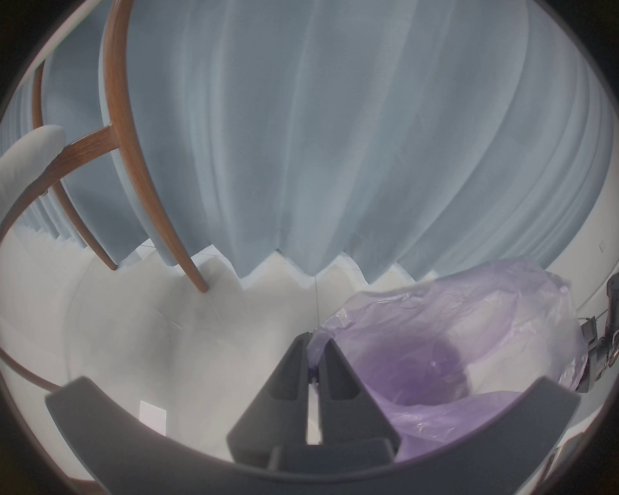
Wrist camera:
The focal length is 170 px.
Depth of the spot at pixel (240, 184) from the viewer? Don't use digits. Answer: Twenty-four centimetres
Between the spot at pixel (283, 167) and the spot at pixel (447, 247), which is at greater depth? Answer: The spot at pixel (447, 247)
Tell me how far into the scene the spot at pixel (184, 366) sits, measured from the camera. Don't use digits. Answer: Twenty-six centimetres
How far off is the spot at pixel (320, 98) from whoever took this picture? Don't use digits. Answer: Nineteen centimetres
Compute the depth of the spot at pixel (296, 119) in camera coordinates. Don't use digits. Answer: Twenty-four centimetres
